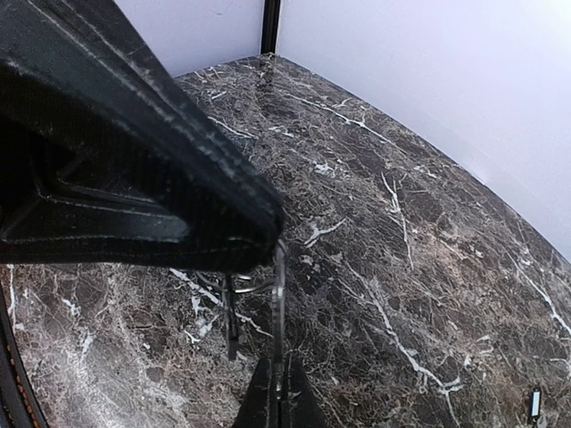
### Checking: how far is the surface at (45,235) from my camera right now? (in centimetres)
Estimated at 5.4cm.

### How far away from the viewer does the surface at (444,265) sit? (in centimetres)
Its depth is about 35.2cm.

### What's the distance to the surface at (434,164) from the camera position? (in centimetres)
I'd say 48.8cm.

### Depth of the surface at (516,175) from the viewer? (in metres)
Looks like 0.441m.

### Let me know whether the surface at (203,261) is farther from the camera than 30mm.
yes

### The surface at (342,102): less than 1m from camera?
yes

